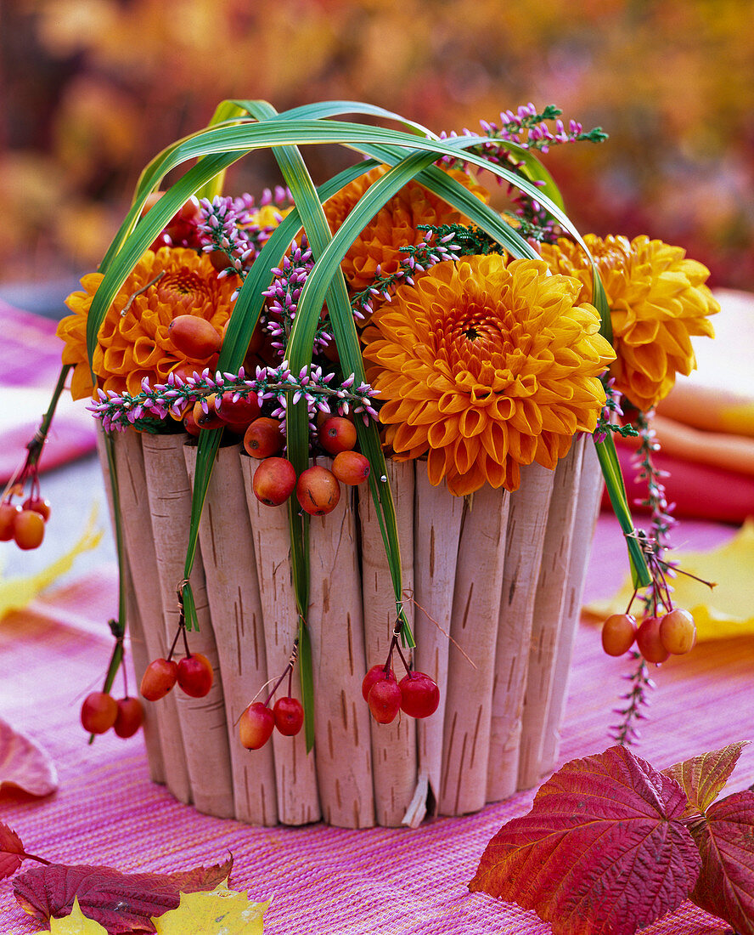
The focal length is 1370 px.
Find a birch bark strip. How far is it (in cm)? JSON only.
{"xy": [170, 574], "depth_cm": 46.1}
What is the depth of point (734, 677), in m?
0.582
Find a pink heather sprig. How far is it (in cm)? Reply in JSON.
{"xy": [655, 561], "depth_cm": 45.4}
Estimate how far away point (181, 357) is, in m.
0.436
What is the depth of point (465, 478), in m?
0.428
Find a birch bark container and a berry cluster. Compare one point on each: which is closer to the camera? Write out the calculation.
Birch bark container: pixel (448, 606), depth: about 45.9 cm
Berry cluster: pixel (312, 478), depth: about 41.0 cm
Comparison: 41.0 < 45.9
Closer: berry cluster
